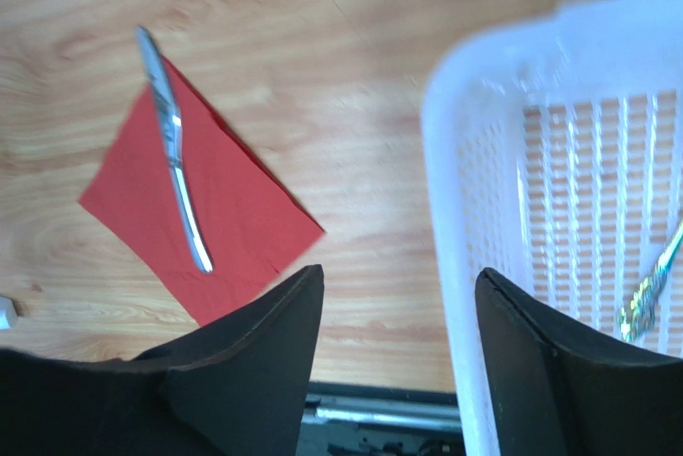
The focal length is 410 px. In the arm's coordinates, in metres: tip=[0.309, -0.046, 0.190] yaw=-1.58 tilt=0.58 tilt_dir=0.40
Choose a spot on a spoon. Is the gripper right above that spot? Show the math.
Spoon: at (678, 242)
Going straight down, the gripper lands at: (431, 216)
Error right in the image ≈ 0.155 m
Error up in the image ≈ -0.042 m
Image right, in the arm's axes = (cos(yaw), sin(yaw)) = (cos(-1.58), sin(-1.58)) = (-0.009, -1.000)
Image up, in the arm's axes = (-sin(yaw), cos(yaw)) = (1.000, -0.009)
Move = error right × image right + error up × image up = 0.155 × (-0.009, -1.000) + (-0.042) × (1.000, -0.009) = (-0.043, -0.155) m
New position = tip + move = (0.309, -0.046) + (-0.043, -0.155) = (0.266, -0.201) m
Distance to move = √((-0.043)² + (-0.155)²) = 0.161 m
Lined up (within 0.02 m)? 0.161 ≥ 0.02, so no
